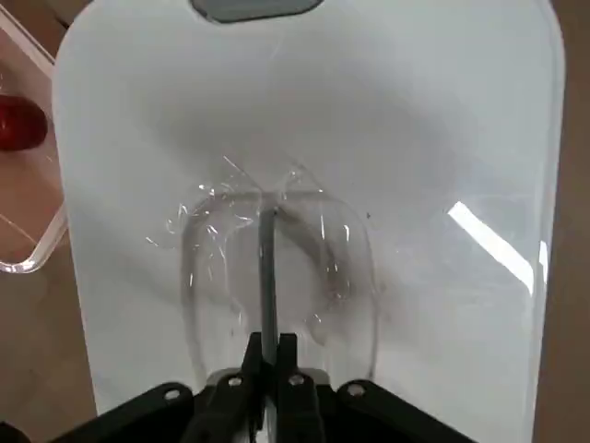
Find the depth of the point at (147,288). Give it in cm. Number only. 18.2
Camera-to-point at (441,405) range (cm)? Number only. 17.6
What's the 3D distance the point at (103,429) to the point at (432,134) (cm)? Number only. 15.6
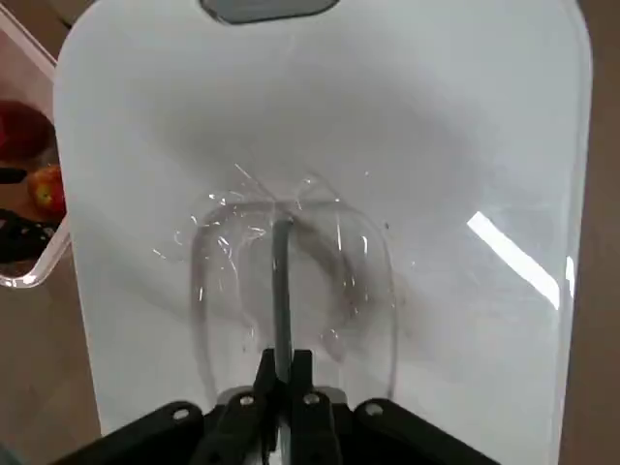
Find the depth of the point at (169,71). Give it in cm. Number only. 16.2
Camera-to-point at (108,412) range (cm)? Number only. 20.0
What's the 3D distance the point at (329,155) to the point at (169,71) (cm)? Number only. 7.9
